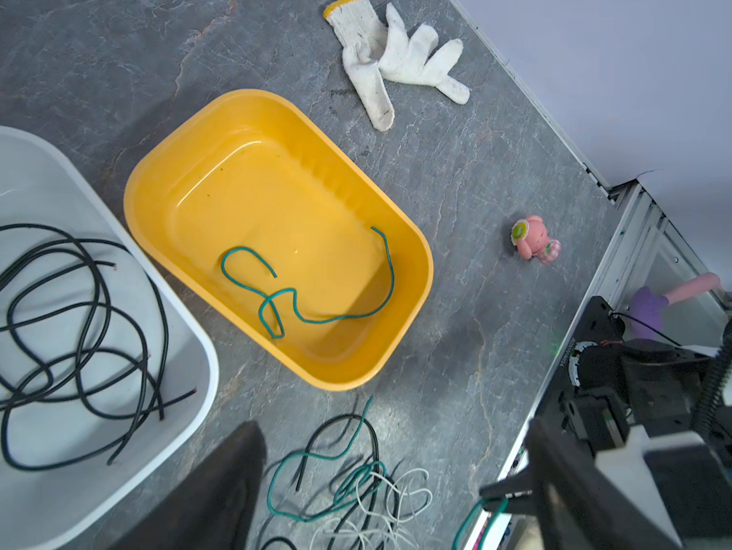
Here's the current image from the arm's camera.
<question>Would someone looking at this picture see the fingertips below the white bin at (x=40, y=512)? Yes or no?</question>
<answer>no</answer>
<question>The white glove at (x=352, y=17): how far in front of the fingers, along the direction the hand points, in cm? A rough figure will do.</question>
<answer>41 cm</answer>
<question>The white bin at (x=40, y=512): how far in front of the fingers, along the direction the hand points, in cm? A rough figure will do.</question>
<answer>6 cm</answer>
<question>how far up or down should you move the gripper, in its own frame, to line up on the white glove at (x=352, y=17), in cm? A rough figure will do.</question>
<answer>15 cm up</answer>
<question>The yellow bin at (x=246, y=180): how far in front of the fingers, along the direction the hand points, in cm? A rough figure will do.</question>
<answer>26 cm</answer>
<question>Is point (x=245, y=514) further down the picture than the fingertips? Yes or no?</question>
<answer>yes</answer>
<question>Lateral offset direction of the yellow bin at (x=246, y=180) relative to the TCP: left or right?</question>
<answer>left</answer>
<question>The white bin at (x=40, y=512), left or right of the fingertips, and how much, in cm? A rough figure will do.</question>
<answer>22 cm left</answer>
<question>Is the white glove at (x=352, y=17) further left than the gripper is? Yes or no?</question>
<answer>yes</answer>
